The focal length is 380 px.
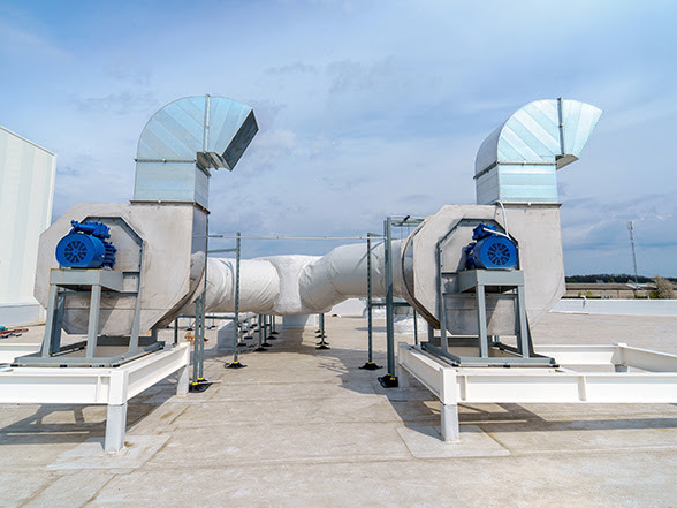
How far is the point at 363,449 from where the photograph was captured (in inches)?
155

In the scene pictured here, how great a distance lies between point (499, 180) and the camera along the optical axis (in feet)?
17.9

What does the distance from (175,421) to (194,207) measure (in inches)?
112

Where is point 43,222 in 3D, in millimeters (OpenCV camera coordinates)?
(-14486, -1514, 17210)

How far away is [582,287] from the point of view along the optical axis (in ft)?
173

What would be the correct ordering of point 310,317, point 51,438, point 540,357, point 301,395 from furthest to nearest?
1. point 310,317
2. point 301,395
3. point 540,357
4. point 51,438

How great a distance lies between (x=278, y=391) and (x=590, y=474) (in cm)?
417

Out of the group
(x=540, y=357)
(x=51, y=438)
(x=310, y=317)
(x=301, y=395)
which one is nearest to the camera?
(x=51, y=438)

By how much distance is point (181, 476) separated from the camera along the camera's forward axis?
318 cm

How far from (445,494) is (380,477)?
524 millimetres

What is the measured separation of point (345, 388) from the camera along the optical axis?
652 cm

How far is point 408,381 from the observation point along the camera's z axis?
21.8ft

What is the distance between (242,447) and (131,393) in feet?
4.24

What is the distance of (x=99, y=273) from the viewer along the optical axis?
4.23 metres

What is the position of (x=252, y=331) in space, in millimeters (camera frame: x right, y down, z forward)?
(-3412, 3021, 14686)

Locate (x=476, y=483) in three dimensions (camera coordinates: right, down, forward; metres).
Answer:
(1.10, 1.87, 3.29)

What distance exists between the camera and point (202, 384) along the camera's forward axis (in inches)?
254

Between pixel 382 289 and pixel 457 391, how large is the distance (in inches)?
155

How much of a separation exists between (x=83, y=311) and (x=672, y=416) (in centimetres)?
759

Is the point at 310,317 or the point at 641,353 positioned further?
the point at 310,317

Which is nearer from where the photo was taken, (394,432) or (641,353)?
(394,432)

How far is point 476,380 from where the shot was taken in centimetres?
416

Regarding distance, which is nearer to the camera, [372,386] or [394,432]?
[394,432]
